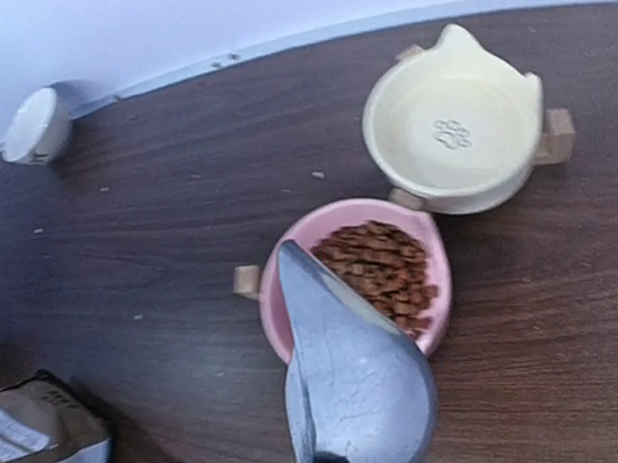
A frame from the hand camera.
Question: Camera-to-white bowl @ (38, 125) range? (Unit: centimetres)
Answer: 57.5

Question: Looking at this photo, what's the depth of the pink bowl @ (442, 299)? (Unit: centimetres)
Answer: 26.4

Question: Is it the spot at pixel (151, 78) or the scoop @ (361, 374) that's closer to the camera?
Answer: scoop @ (361, 374)

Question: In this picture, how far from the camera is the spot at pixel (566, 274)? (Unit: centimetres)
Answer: 28.9

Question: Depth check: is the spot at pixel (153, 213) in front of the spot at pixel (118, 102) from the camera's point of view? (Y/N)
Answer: Y

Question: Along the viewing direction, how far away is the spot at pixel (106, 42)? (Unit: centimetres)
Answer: 50.5

